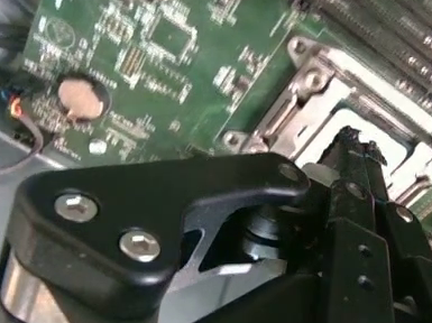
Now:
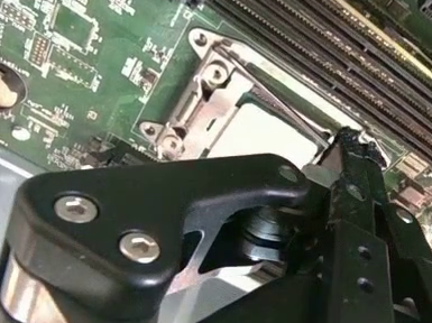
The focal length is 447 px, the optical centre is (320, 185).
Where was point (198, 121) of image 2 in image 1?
[288, 129]
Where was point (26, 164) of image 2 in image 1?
hidden
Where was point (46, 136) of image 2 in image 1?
[123, 148]
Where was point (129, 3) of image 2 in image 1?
[232, 13]
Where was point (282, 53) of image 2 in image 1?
[381, 59]
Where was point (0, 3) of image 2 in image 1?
[100, 15]
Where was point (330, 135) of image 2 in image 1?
[418, 140]
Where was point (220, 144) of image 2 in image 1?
[308, 150]
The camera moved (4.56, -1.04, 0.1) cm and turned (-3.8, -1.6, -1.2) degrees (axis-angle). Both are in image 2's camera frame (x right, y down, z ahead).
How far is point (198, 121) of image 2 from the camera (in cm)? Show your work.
Match in image 1: (288, 129)
Lens distortion: small
Without the rotation = (288, 129) rotated by (3.8, 1.6, 1.2) degrees = (302, 98)
Parallax in x = 302 - 198 = 104 px
Pixels from centre = 302 - 320 = -18 px
Depth = (focal length × move right - pixels from centre × move ahead) / parallax = (447 × 4.56 - (-18) × 0.1) / 104 = (2038.32 - (-1.8)) / 104 = 2040.12 / 104 = 19.6 cm
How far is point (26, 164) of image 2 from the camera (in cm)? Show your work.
Match in image 1: hidden, so can't triangulate
Estimated depth ≈ 23.1 cm
